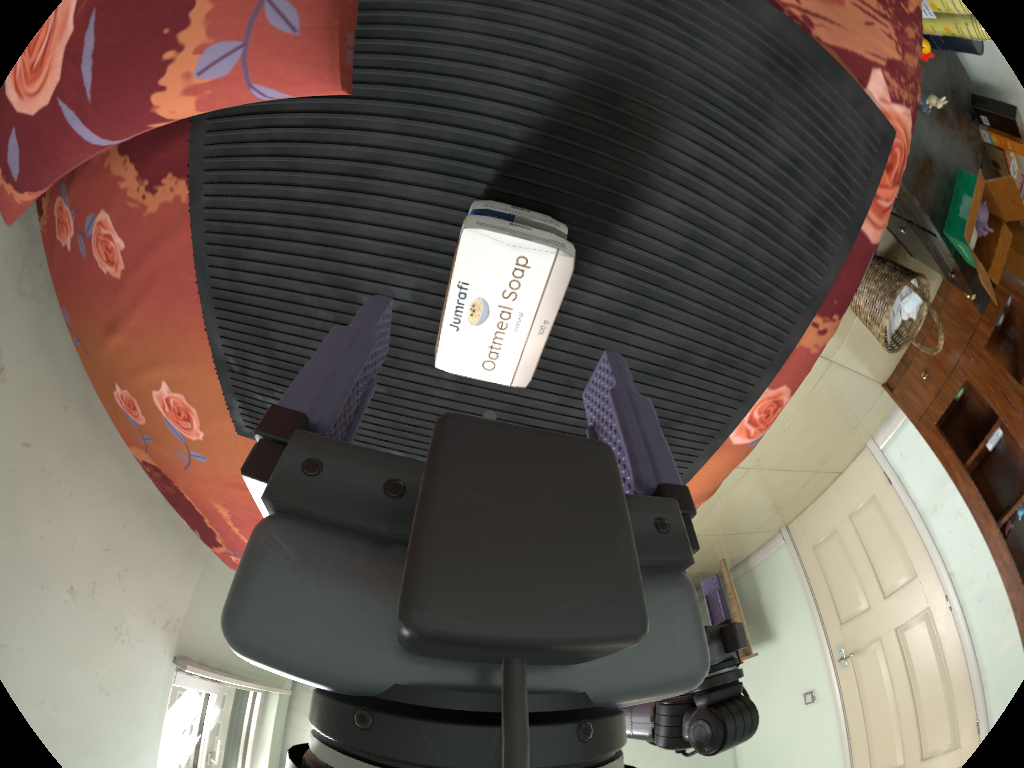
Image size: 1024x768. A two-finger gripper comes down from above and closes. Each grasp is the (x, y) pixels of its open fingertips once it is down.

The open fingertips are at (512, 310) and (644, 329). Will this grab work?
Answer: No

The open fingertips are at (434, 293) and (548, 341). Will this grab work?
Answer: Yes

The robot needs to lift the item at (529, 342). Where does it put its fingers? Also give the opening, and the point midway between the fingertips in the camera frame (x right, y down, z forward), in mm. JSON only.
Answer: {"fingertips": [[435, 278], [564, 311]], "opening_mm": 83, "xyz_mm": [-7, -55, 213]}

